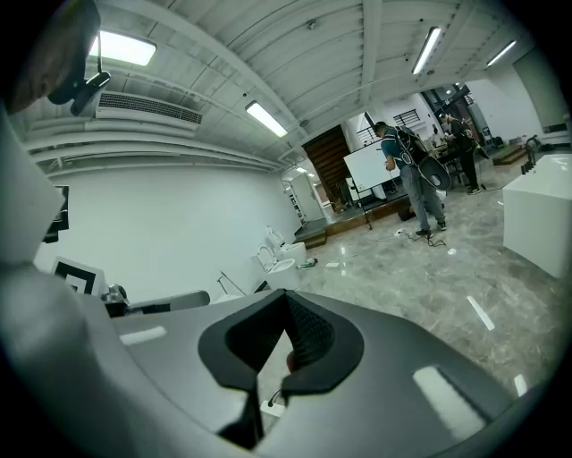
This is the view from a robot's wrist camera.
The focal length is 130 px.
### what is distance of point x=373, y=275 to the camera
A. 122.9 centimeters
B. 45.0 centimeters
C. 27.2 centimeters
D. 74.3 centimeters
A.

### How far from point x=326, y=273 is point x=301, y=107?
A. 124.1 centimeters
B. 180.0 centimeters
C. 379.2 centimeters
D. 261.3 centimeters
D.

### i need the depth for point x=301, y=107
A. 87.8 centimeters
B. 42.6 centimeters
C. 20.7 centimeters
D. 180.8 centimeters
D.

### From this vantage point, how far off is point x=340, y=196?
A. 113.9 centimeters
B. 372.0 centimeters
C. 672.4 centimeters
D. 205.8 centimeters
B.

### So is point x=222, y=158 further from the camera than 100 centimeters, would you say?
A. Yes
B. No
A.

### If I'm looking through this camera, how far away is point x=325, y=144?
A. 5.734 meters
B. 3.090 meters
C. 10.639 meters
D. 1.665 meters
B.

